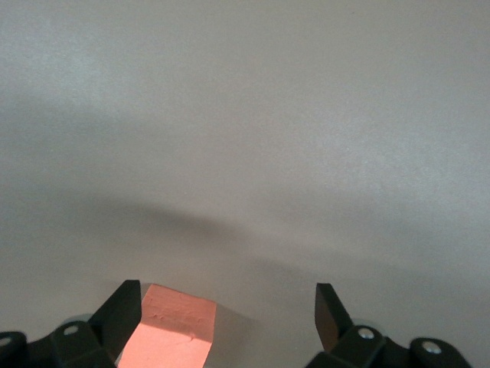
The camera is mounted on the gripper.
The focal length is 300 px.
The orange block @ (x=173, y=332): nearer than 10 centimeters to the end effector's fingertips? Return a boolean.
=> True
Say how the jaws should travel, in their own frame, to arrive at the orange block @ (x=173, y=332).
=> 4.4 centimeters left, 4.8 centimeters down, 4.8 centimeters forward
